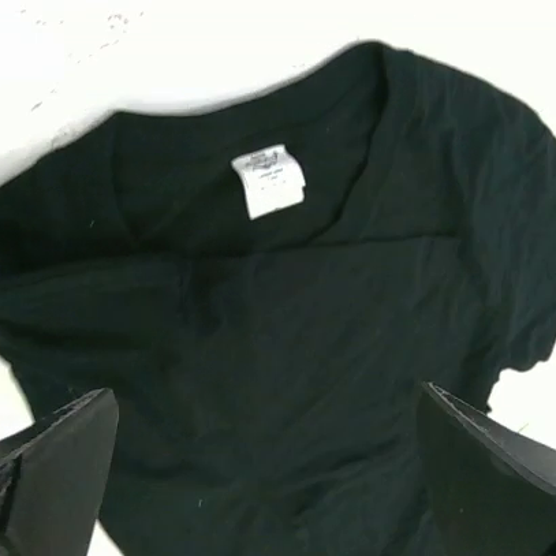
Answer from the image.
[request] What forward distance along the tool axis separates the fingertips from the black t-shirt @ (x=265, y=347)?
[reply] 4.2 inches
